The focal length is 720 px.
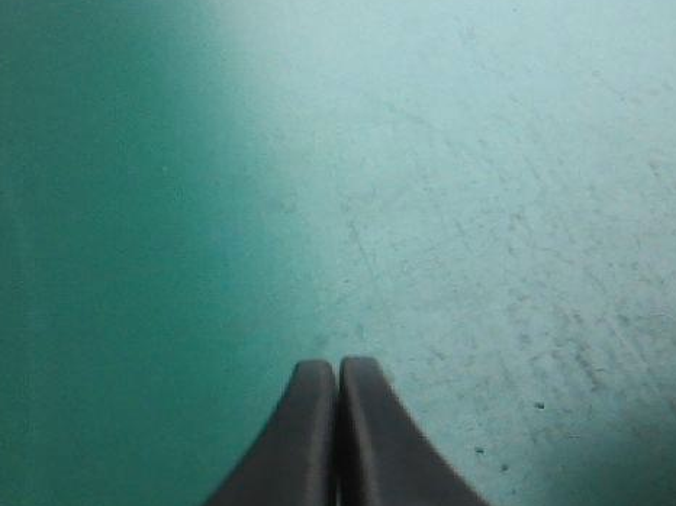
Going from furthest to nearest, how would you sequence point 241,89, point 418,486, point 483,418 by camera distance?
point 241,89, point 483,418, point 418,486

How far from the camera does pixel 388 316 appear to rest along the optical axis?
32.5cm

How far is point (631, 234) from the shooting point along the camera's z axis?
0.345 m

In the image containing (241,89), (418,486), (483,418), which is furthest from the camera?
(241,89)

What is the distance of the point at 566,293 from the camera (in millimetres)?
328

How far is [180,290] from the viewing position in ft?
1.113

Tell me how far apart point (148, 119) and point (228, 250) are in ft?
0.361

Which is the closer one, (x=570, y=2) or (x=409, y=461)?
(x=409, y=461)

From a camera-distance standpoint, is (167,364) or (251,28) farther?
(251,28)

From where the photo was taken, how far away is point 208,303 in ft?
1.096

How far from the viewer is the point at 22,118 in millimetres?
418

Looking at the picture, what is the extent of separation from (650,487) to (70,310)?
0.840 ft

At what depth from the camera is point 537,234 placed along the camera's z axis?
34.8cm

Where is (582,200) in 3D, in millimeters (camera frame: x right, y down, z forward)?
(121, -26, 358)

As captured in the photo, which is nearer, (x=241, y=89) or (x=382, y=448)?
(x=382, y=448)

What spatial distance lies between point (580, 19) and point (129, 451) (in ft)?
1.157

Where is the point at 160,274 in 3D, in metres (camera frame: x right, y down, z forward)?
(-0.086, 0.010, 0.346)

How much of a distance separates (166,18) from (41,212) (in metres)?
0.168

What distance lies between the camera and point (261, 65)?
17.03 inches

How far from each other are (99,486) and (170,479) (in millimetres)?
28

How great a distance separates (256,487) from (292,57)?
0.385 m

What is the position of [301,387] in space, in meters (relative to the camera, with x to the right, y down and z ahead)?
(-0.005, 0.019, 0.104)

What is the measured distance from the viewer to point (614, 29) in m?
0.430
